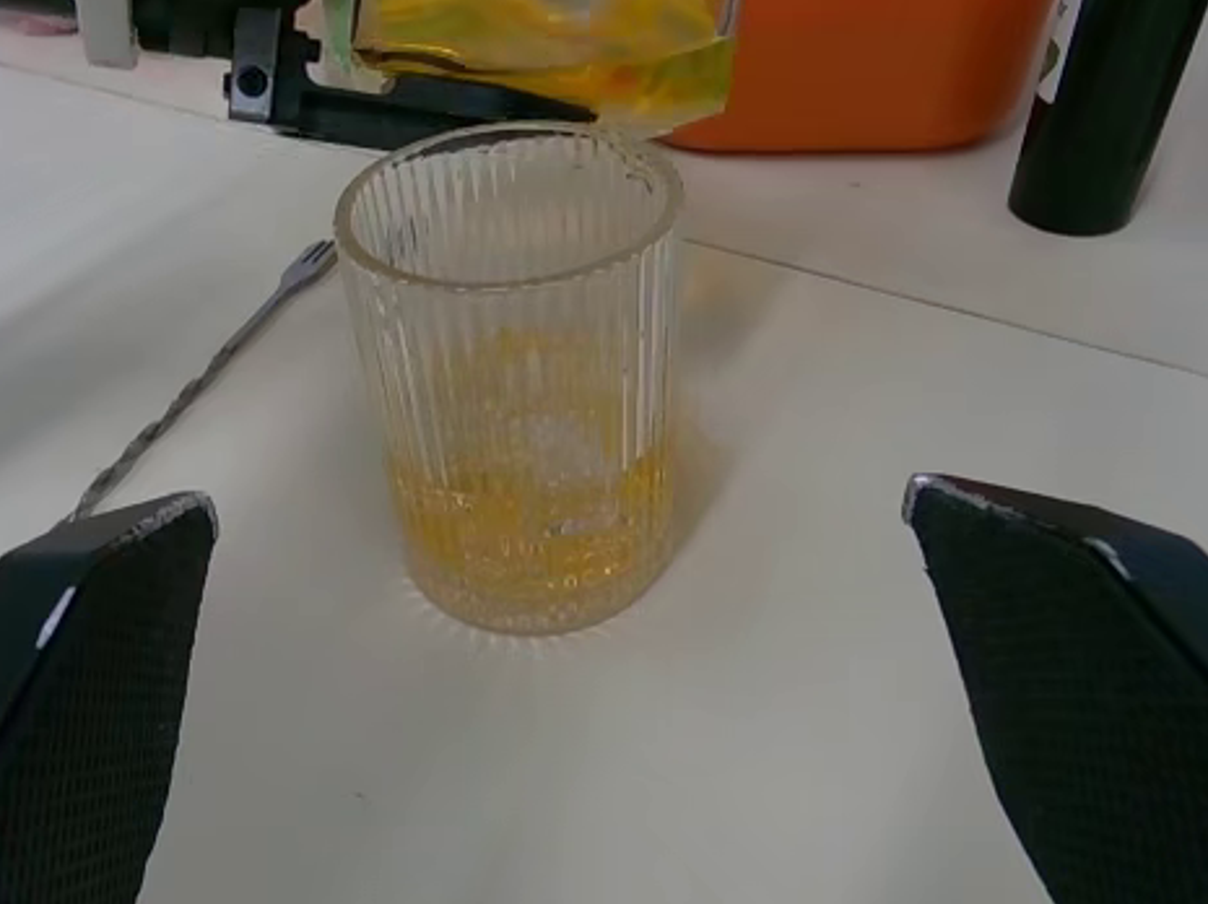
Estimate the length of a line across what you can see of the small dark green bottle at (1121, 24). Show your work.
Real size ≈ 3.9 cm
Endpoints: (1064, 4), (1190, 50)
Size in the image = √((1190 − 1064)² + (50 − 4)²) = 134 px
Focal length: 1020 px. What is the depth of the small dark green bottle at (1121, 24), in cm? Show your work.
Distance = focal length × real size ÷ size in the image = 1020 × 3.9 ÷ 134 = 29.7 cm
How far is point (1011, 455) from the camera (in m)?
0.260
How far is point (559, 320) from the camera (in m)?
0.182
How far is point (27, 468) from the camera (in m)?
0.296
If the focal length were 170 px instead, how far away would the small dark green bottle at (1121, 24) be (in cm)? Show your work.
Distance = focal length × real size ÷ size in the image = 170 × 3.9 ÷ 134 = 4.9 cm
